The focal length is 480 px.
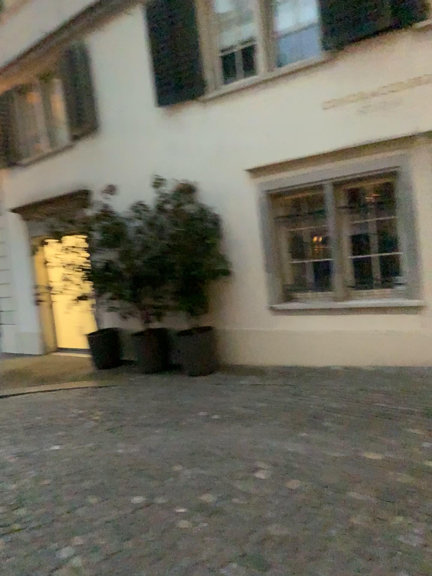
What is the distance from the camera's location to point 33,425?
461 centimetres

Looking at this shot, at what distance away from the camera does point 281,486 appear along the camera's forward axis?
2.82 metres

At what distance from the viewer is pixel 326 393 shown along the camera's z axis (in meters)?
4.48

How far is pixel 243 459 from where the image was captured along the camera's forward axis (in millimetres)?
3254

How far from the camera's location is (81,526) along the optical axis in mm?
2654

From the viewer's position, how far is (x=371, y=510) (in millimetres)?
2447

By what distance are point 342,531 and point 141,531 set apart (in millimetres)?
1030

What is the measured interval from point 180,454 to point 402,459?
59.6 inches

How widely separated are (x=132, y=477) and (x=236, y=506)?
86cm

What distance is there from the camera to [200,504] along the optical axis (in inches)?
108

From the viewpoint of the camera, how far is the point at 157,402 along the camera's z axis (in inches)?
190

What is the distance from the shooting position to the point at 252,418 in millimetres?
4027

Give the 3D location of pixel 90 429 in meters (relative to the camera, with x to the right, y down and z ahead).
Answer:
(-1.12, 1.32, 4.27)

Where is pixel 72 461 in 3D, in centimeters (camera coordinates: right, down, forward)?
(-108, 136, 362)

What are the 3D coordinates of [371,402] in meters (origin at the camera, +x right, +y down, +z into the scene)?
(1.33, 1.03, 4.07)
